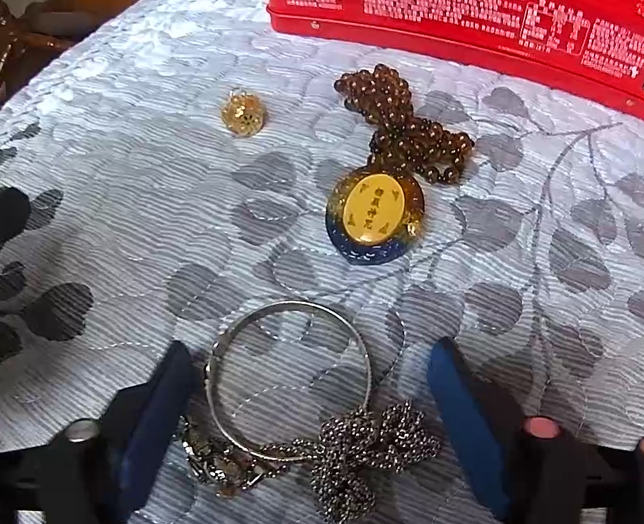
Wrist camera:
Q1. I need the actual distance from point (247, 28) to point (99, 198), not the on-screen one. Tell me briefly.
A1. The distance of point (247, 28) from point (99, 198) is about 14.2 cm.

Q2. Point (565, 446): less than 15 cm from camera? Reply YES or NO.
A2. YES

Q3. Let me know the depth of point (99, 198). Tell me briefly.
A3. From where the picture was taken, point (99, 198) is about 15.9 cm away.

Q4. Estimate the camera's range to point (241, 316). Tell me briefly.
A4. Looking through the camera, point (241, 316) is about 13.1 cm away.

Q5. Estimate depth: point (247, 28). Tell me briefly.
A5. Looking through the camera, point (247, 28) is about 22.5 cm away.

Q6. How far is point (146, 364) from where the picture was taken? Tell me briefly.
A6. The z-distance from the camera to point (146, 364) is 12.3 cm.

